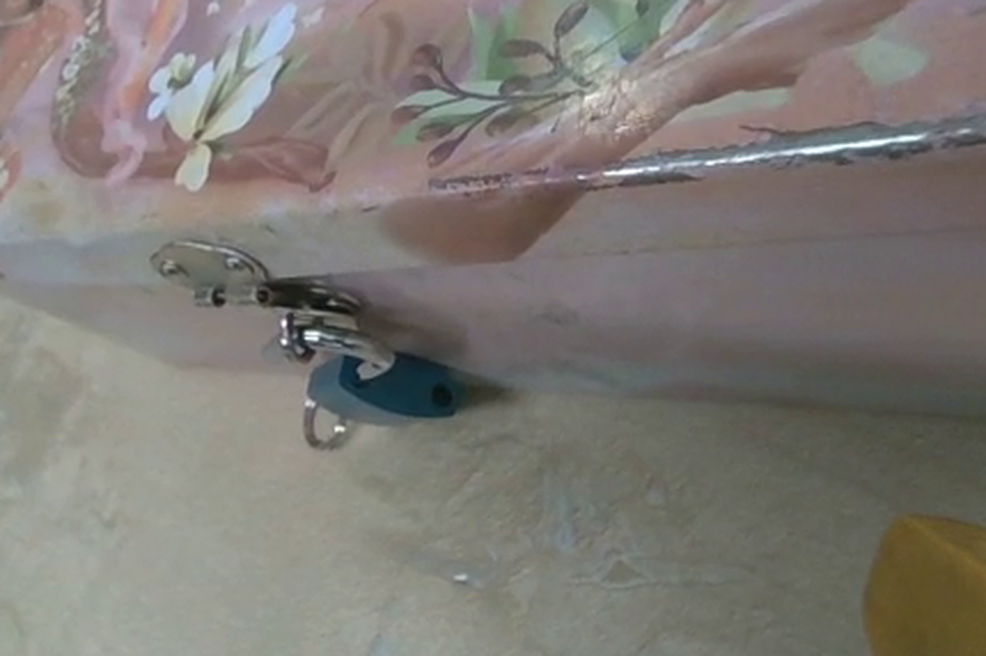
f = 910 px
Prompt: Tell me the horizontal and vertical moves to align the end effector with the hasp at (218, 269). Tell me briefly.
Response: That's 3.0 centimetres left and 0.5 centimetres up.

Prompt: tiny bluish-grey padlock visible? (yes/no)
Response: Yes

